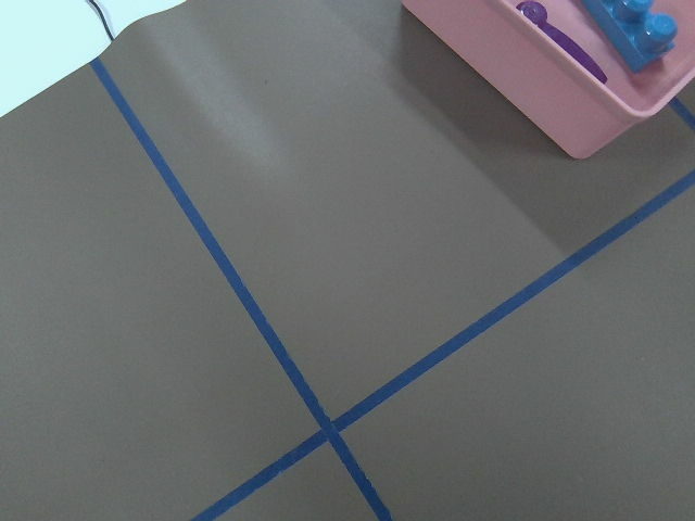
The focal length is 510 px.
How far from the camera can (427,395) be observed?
40.3 cm

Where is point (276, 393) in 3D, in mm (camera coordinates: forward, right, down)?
(410, -58, 105)

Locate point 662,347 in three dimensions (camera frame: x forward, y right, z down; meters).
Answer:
(0.401, 0.251, 0.067)

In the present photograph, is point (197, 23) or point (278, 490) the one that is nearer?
point (278, 490)

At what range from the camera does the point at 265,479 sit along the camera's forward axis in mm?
398

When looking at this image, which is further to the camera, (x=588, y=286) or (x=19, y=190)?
(x=19, y=190)

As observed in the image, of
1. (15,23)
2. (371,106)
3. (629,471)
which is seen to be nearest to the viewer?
(629,471)

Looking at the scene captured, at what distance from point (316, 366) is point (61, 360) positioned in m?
0.215

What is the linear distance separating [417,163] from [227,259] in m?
0.184

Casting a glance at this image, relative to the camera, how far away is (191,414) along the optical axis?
0.410m

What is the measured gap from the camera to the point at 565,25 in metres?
0.451

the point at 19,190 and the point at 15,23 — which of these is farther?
the point at 15,23

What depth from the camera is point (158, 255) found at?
436 millimetres

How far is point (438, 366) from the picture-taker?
407 mm

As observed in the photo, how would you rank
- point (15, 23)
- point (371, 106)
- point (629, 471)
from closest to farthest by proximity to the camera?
point (629, 471) < point (371, 106) < point (15, 23)

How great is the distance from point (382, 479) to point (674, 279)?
0.285 m

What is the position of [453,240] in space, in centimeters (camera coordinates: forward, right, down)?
(42.5, 8.9, -1.9)

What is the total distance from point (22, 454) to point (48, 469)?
0.026 metres

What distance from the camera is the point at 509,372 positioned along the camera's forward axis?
1.323 ft

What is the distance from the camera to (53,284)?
1.429 feet

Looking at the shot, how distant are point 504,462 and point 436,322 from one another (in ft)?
0.390

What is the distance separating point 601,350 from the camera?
0.403 m

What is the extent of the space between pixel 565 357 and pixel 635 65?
25.8 cm
